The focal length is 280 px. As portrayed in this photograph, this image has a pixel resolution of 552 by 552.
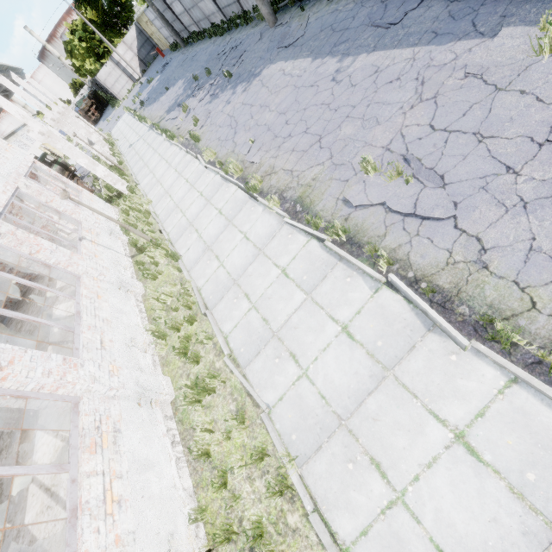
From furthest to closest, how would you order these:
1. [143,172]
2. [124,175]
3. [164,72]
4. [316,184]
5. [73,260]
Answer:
[164,72] → [124,175] → [143,172] → [73,260] → [316,184]

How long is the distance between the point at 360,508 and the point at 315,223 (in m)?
4.78

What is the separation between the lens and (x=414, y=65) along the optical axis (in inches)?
253

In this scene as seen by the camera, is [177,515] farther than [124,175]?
No

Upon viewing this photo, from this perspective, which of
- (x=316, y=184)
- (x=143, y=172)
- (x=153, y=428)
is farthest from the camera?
(x=143, y=172)

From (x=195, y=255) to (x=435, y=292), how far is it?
666 cm

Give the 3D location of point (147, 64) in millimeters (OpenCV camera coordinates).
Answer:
(-17779, -29393, 38312)

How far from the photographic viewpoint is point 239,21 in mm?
18188

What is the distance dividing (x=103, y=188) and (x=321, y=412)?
23.4 m

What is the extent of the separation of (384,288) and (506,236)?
1755 mm

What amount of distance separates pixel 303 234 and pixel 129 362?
5.07 metres

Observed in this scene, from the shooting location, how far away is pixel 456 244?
13.7 feet

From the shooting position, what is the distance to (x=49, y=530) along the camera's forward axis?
504cm

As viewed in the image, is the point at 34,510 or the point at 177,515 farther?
the point at 34,510

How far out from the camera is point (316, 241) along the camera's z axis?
5.86m

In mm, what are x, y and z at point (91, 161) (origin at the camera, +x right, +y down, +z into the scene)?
(-9930, -6162, 14883)

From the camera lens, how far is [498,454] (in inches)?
118

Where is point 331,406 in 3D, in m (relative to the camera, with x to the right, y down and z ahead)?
(0.85, 2.00, 4.22)

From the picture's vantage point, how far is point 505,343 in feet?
10.4

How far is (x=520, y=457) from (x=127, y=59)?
168ft

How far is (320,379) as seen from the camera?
451 cm

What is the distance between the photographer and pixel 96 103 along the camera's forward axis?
158ft
